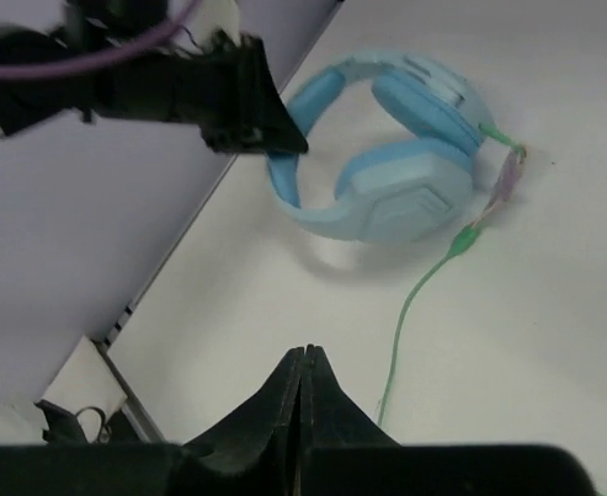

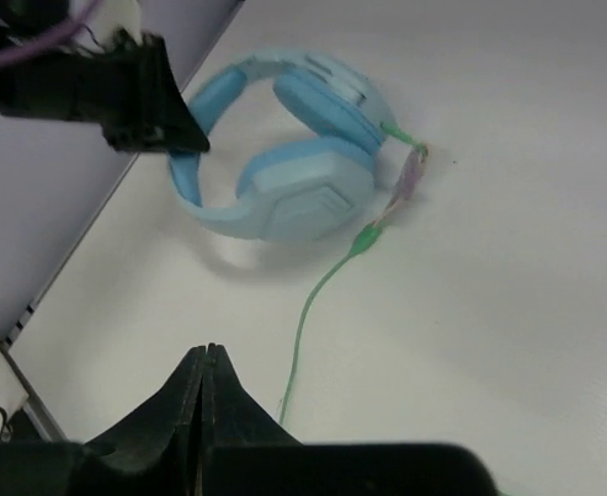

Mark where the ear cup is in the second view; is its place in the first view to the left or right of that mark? right
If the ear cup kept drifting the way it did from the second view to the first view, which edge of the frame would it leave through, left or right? right
